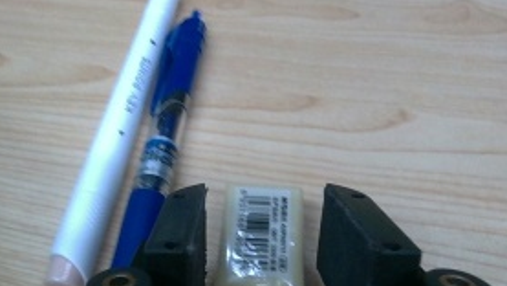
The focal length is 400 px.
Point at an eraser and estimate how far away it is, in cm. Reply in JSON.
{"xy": [262, 244], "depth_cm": 10.6}
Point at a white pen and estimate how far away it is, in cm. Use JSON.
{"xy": [118, 127], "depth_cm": 13.3}
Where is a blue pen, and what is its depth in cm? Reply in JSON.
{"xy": [163, 138], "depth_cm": 13.0}
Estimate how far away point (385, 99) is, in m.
0.149
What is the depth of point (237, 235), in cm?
10.8
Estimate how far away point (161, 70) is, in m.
0.152
